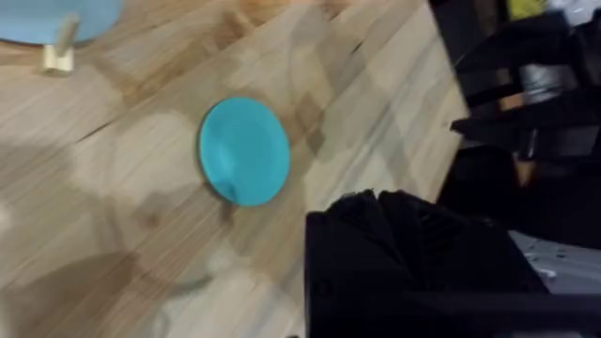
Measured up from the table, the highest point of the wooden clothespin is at 4.8 centimeters.
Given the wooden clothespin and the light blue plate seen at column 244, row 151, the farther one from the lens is the light blue plate.
